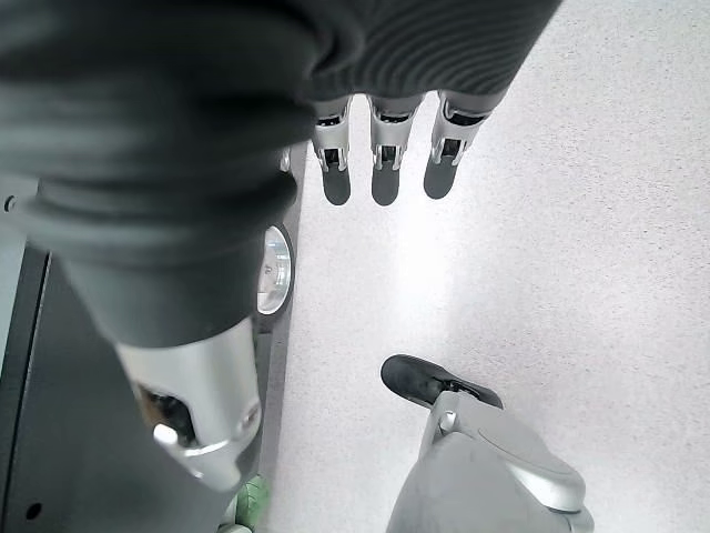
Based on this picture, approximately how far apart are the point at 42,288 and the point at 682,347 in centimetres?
74.6

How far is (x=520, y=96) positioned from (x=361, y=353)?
1.700 feet

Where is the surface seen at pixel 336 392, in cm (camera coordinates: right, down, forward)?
(-0.2, 19.2, 61.8)

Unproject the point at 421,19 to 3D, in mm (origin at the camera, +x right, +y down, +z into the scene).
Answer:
(15, -49, 65)

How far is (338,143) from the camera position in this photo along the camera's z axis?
15.5cm

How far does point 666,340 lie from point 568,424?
18.1cm

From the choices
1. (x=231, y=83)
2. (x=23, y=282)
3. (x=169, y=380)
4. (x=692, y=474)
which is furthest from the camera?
(x=692, y=474)

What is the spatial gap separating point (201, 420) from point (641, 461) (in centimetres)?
65.1

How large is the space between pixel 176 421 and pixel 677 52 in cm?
83.2

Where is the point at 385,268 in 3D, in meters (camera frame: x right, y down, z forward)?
(0.084, -0.027, 0.618)

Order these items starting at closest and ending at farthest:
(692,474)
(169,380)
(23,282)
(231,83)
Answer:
1. (231,83)
2. (169,380)
3. (23,282)
4. (692,474)

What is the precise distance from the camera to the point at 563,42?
592 mm

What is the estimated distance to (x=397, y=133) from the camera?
0.154 meters

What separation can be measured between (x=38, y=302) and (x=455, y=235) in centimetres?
54.5

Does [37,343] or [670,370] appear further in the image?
[670,370]

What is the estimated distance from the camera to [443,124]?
13.5 cm

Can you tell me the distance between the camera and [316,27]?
5.7cm

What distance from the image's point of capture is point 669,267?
1.666 feet

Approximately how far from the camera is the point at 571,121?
1.874ft

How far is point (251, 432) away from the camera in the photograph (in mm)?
92

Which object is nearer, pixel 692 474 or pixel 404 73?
pixel 404 73

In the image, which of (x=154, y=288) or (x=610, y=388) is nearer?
(x=154, y=288)

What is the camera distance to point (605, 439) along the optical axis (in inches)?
19.85
